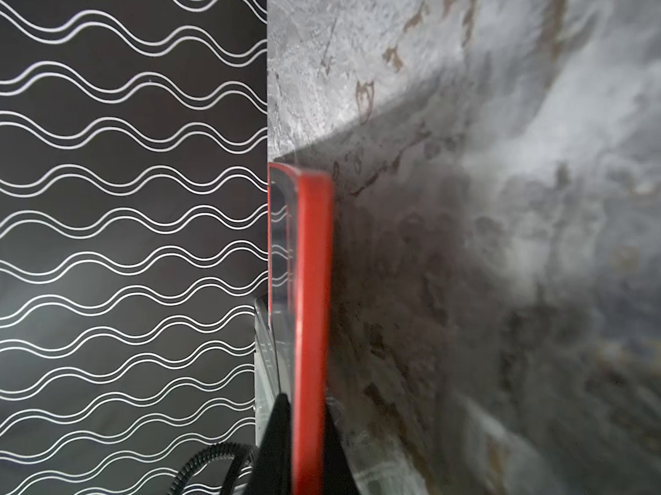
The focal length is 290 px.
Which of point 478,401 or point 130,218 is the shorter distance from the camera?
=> Point 478,401 is the nearer one.
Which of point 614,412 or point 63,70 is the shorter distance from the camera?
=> Point 614,412 is the nearer one.
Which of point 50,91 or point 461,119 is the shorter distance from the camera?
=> Point 461,119 is the nearer one.
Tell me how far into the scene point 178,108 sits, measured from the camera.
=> 28.7 centimetres, roughly.
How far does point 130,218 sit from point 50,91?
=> Looks like 12.3 centimetres.
